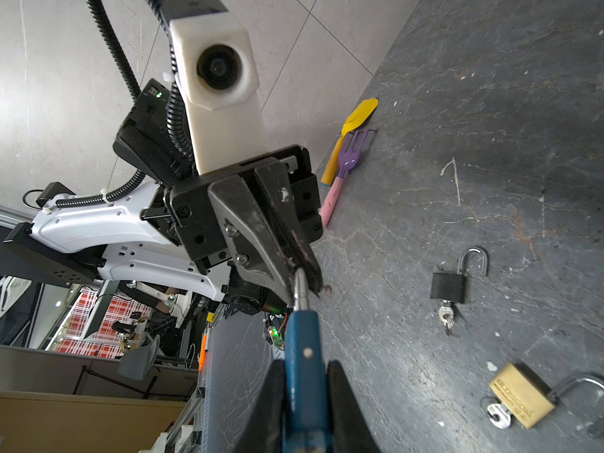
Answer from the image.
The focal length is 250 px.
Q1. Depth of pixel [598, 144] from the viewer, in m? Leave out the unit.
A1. 0.216

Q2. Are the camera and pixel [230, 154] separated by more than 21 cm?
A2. no

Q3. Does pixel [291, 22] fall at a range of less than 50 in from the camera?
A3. yes

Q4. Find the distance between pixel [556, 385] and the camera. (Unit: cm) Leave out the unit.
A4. 18.9

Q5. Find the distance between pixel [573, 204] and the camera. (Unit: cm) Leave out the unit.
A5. 21.6

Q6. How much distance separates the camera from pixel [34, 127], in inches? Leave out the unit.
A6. 22.0

